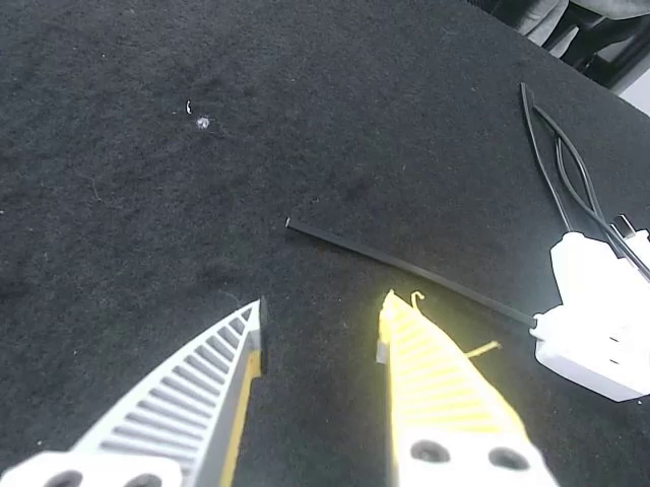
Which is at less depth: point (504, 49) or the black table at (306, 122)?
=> The black table at (306, 122)
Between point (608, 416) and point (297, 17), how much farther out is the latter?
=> 7.4 cm
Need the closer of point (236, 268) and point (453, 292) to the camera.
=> Point (236, 268)
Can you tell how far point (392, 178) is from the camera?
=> 25.4 cm
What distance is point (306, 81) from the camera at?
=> 27.0 cm
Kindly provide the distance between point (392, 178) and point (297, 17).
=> 12.8 cm
